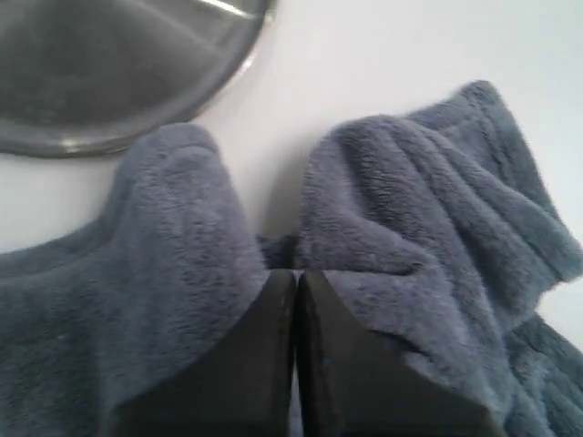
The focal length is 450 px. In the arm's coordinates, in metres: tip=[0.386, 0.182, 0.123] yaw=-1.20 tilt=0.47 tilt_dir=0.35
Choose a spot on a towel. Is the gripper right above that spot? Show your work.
Towel: at (432, 227)
Where the gripper would land: (286, 287)
Gap right in the image ≈ 0.067 m
Gap up in the image ≈ 0.033 m
Image right, in the arm's axes = (cos(yaw), sin(yaw)) = (cos(-1.20), sin(-1.20)) = (0.362, -0.932)
Image up, in the arm's axes = (-sin(yaw), cos(yaw)) = (0.932, 0.362)
Move = gap right × image right + gap up × image up = 0.067 × (0.362, -0.932) + 0.033 × (0.932, 0.362) = (0.055, -0.050) m
Goal = tip + move = (0.386, 0.182) + (0.055, -0.050) = (0.441, 0.132) m
Distance to move = √(0.055² + (-0.050)²) = 0.074 m
Lined up (within 0.02 m)? 0.074 ≥ 0.02, so no
